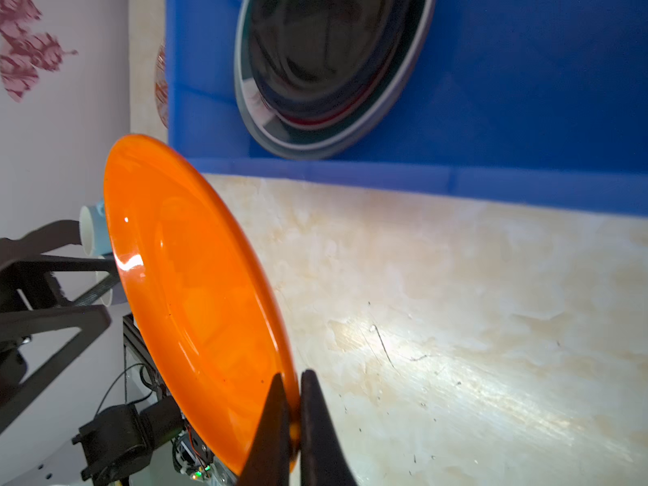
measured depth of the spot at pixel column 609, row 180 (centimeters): 9.4
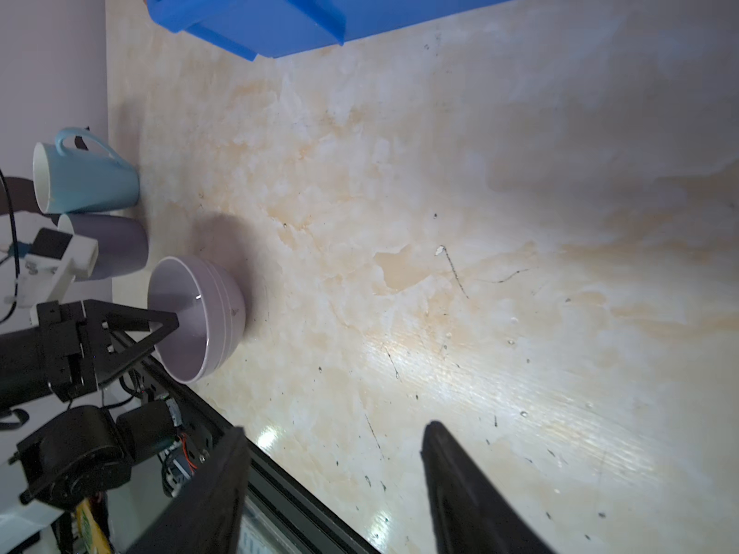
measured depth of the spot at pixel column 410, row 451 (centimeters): 23.8
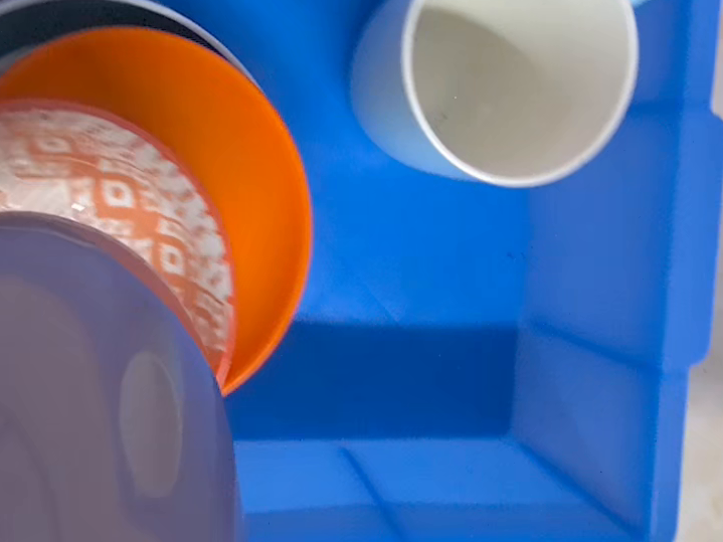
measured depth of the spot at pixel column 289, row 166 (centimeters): 28.5
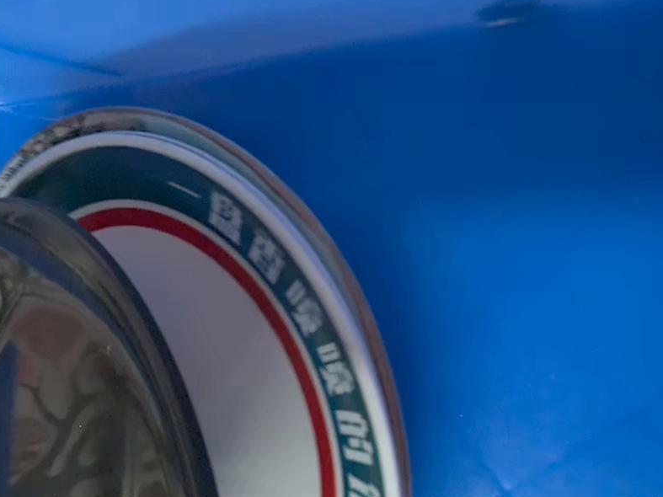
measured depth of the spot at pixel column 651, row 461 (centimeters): 14.0
